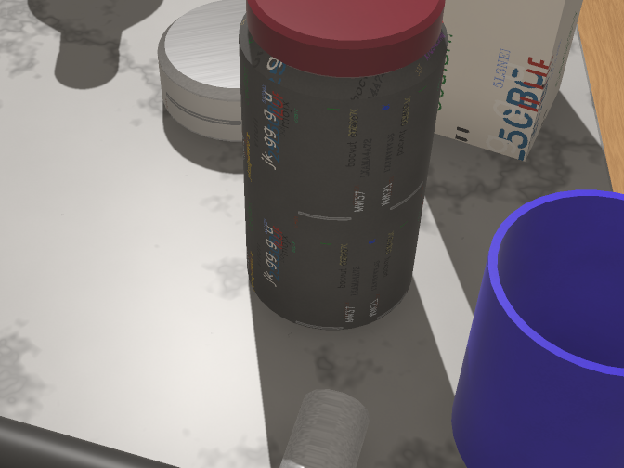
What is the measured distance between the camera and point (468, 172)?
490mm

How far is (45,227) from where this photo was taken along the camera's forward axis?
45.8cm

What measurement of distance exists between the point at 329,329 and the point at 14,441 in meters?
0.14

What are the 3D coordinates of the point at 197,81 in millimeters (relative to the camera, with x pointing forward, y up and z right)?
(479, 75, -56)

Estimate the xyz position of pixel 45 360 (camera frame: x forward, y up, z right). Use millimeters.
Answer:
(406, -53, -111)

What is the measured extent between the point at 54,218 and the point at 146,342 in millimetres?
88

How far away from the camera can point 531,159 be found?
19.61 inches

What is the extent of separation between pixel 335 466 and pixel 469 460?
2.24 inches

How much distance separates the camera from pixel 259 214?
15.13 inches

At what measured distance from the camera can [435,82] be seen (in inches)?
13.42

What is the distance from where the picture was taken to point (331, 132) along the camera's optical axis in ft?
1.09

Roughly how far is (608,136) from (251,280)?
4.371ft

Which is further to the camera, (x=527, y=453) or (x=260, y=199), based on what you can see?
(x=260, y=199)

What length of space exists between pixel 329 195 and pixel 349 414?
0.08 metres

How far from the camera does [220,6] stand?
52.3 centimetres

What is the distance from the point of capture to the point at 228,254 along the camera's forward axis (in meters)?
0.45

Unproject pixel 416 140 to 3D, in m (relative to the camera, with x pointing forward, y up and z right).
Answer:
(0.351, 0.033, 0.037)

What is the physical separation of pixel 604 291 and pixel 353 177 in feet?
0.36

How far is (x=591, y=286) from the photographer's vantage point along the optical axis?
38.0 cm
